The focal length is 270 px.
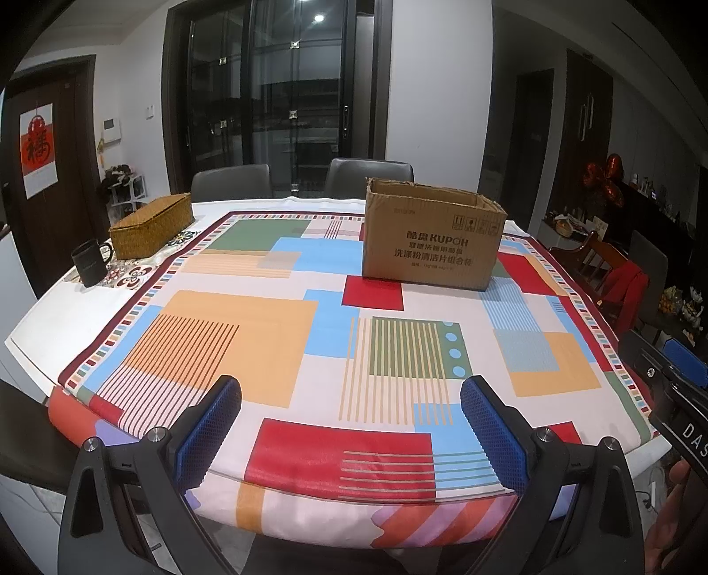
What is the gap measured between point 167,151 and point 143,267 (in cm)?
162.6

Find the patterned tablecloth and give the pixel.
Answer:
(275, 345)

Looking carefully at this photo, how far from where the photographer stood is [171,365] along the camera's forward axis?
30.1cm

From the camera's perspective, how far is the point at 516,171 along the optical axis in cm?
271.9

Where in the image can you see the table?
[26,335]

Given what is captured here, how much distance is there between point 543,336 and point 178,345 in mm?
566

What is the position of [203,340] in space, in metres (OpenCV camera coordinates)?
(-0.208, 0.056, 0.343)

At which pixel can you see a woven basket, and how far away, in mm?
(150, 225), 529 mm

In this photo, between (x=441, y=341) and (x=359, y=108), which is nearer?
(x=441, y=341)

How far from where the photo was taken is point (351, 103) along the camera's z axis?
1.32 metres

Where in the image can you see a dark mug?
(90, 262)

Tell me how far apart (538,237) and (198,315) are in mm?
2921

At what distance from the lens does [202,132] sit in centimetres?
150.2

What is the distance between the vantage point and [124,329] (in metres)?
0.34

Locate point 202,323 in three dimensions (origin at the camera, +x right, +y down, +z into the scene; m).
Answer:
(-0.225, 0.035, 0.370)

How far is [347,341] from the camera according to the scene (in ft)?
1.17

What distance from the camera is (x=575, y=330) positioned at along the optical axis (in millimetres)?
380

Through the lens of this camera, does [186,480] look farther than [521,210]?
No

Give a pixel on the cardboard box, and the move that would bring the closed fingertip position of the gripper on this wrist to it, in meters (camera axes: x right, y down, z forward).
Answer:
(431, 239), offset (0.129, -0.134, 0.284)

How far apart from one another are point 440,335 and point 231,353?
28.8cm

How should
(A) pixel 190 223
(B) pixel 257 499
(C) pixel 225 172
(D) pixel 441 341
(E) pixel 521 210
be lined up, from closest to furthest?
(B) pixel 257 499 → (D) pixel 441 341 → (A) pixel 190 223 → (C) pixel 225 172 → (E) pixel 521 210

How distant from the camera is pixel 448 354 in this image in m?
0.34
